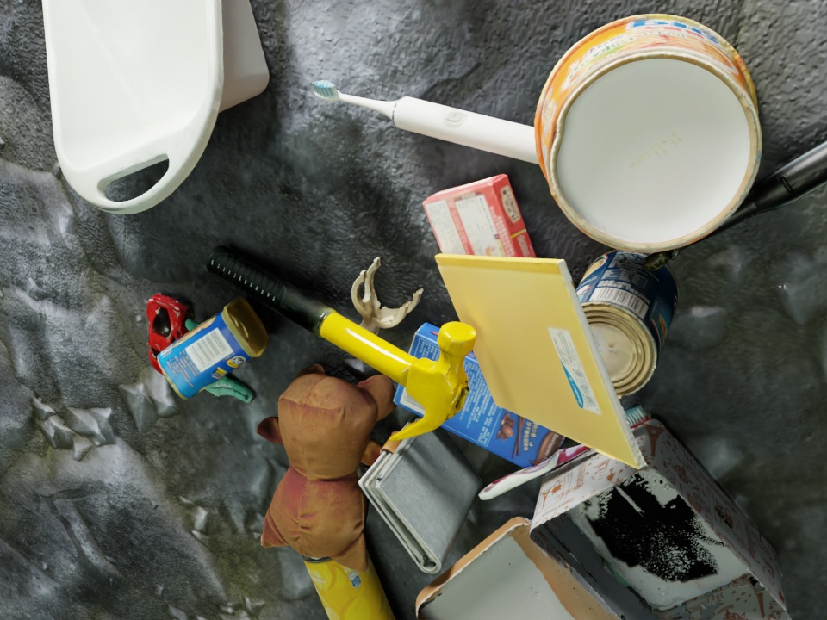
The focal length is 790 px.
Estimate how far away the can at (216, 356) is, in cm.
76.9
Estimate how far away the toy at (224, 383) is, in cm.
85.2
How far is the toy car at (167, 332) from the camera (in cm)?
86.8
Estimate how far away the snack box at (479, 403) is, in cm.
71.6
